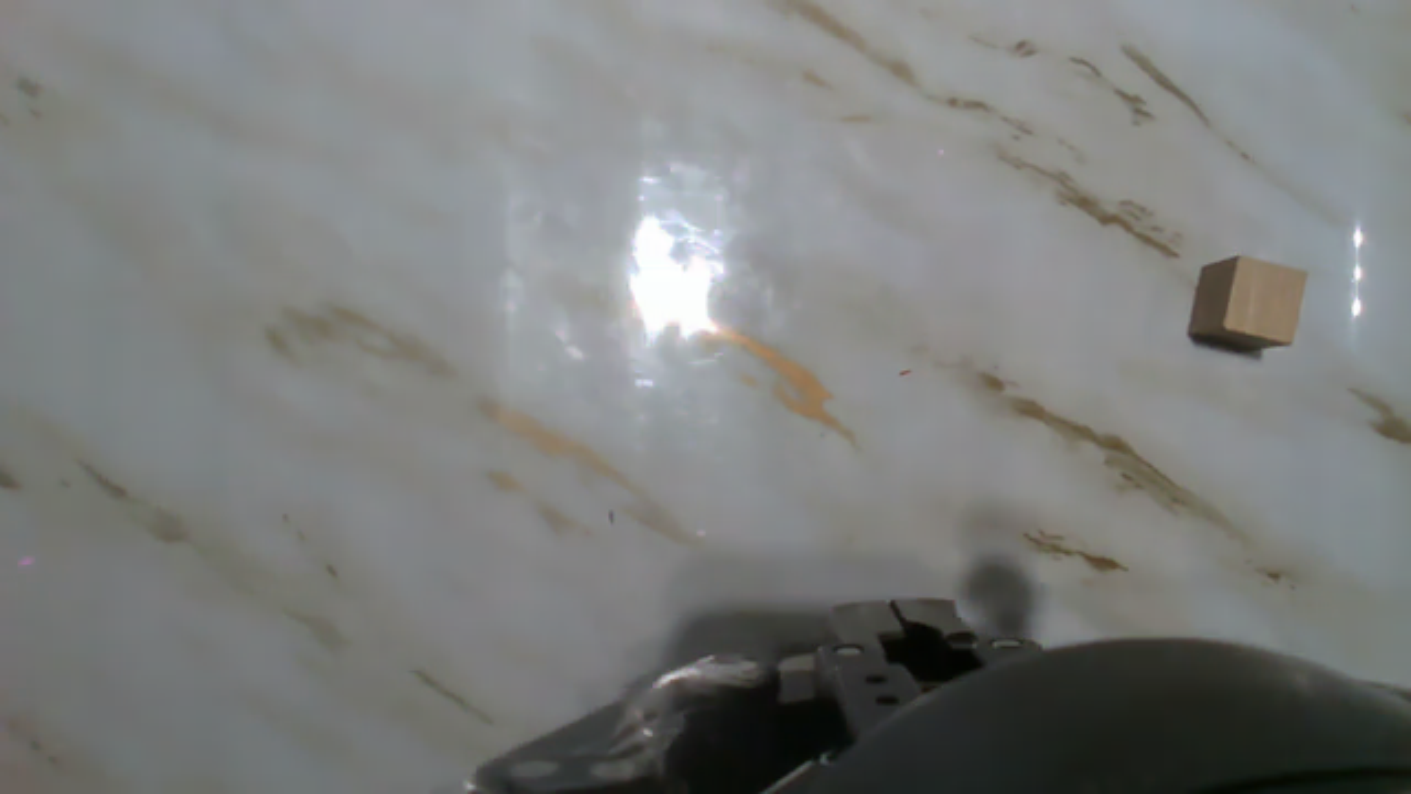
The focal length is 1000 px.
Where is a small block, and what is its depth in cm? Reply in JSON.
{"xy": [1246, 307], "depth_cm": 39.6}
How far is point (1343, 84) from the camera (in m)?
0.431
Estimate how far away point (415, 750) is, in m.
0.406
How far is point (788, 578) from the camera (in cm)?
41.4
